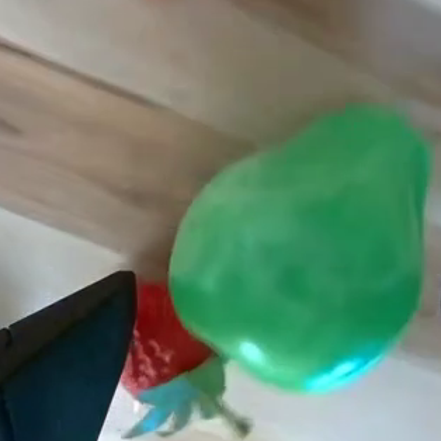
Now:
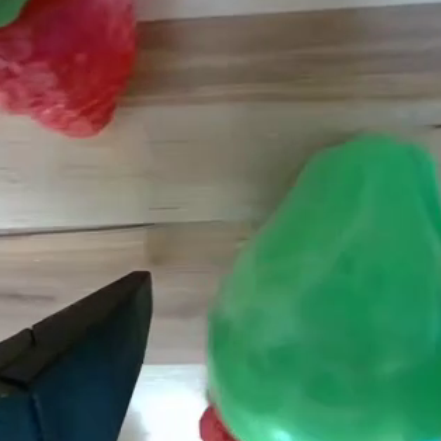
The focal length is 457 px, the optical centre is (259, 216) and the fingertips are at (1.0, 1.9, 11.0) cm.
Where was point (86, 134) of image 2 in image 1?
out of view
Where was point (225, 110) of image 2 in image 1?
[265, 30]
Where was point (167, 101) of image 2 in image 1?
out of view
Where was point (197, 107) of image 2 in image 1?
[245, 16]
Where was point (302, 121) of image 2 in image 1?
[324, 72]
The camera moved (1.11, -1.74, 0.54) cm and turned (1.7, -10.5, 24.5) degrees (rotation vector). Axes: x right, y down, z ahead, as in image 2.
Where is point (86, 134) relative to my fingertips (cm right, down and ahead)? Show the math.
Same point in image 1: out of view, so can't triangulate
Depth ≈ 9.1 cm
Right of the camera = (x − centre x) × depth / focal length = (86 − 259) × 9.1 / 457 = -3.4 cm
Down from the camera = (y − centre y) × depth / focal length = (134 − 216) × 9.1 / 457 = -1.6 cm
From the fingertips = (right, down, depth) − fingertips = (-3.4, -1.6, 9.1) − (1.0, 1.9, 11.0) = (-4.4, -3.5, -1.9) cm
Would the fingertips close on that exact spot? no
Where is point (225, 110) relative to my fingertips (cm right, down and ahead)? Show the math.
Same point in image 1: (265, 30)
Lens distortion: small
Without the rotation = (265, 30) rotated by (-1.7, 10.5, -24.5) degrees = (272, 41)
Disparity in y = 41 − 110 = -69 px
Pixels from centre = 41 − 216 = -175 px
Depth = (focal length × move down − pixels from centre × move ahead) / disparity = (457 × (-1.74) − (-175) × 0.54) / (-69) = (-795.18 − (-94.5)) / (-69) = -700.68 / (-69) = 10.2 cm
Right of the camera = (x − centre x) × depth / focal length = (225 − 259) × 10.2 / 457 = -0.8 cm
Down from the camera = (y − centre y) × depth / focal length = (110 − 216) × 10.2 / 457 = -2.4 cm
From the fingertips = (right, down, depth) − fingertips = (-0.8, -2.4, 10.2) − (1.0, 1.9, 11.0) = (-1.8, -4.3, -0.8) cm
Would the fingertips close on that exact spot? no
